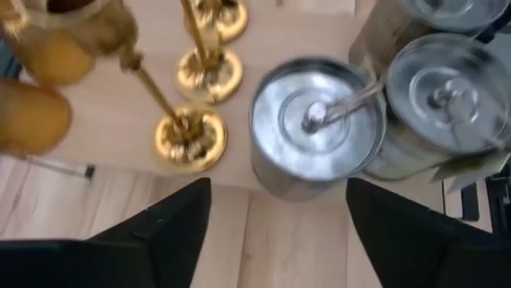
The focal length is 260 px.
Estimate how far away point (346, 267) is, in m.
0.338
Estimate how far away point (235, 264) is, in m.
0.338
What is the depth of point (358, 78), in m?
0.158
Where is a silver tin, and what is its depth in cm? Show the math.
Location: (302, 160)
Opposite edges: (250, 129), (384, 129)
Apparent span = 384 - 250 = 134 px
Physical span ≈ 7.8 cm
Depth = focal length * physical span / apparent span = 260 * 7.8 / 134 = 15.1 cm
